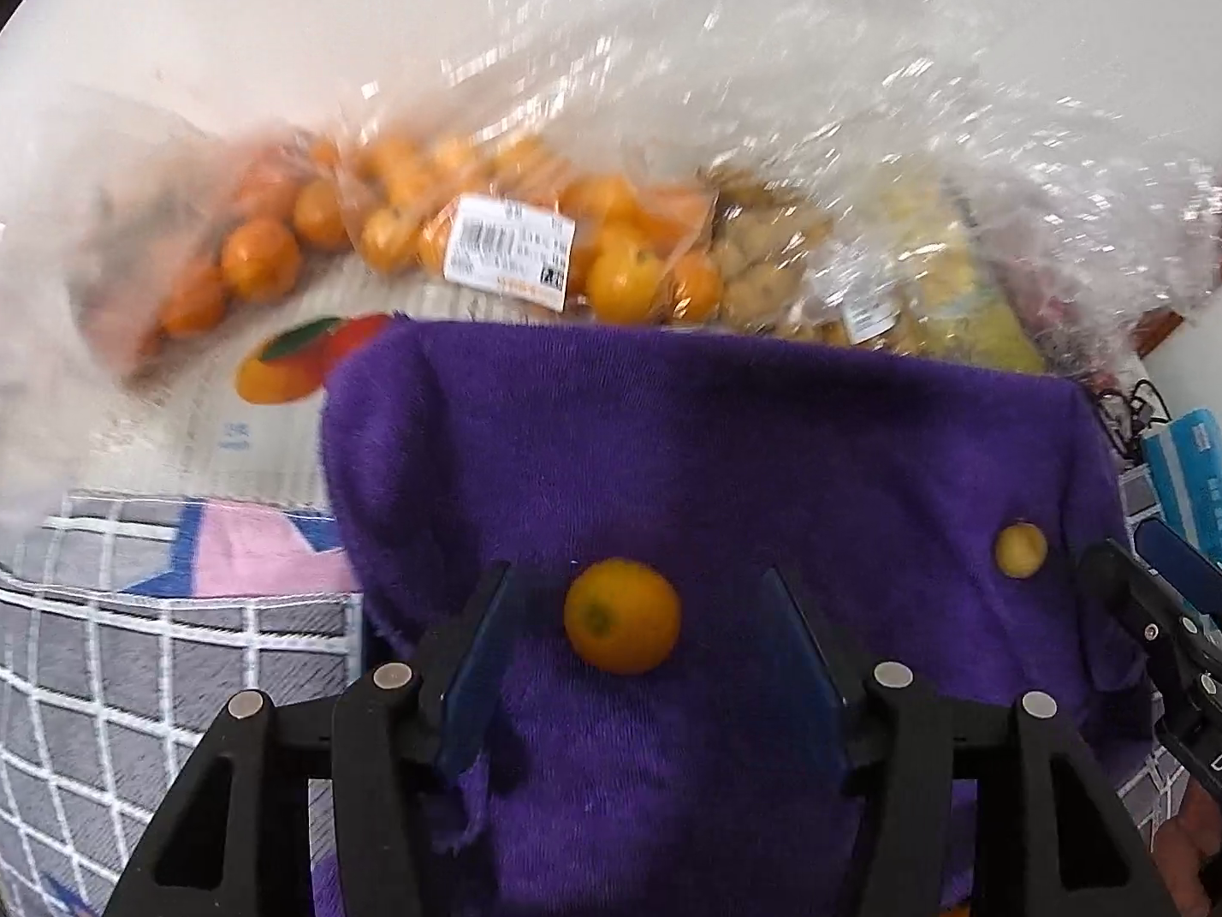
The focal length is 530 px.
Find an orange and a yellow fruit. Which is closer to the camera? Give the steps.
Orange: at (622, 617), depth: about 14.2 cm
Yellow fruit: at (1020, 549), depth: about 18.4 cm
Compare the depths: 14.2 < 18.4
Answer: orange
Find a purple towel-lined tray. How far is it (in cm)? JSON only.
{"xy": [738, 444], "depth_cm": 19.4}
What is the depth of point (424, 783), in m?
0.061
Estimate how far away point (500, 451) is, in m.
0.172
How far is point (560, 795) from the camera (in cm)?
13.1
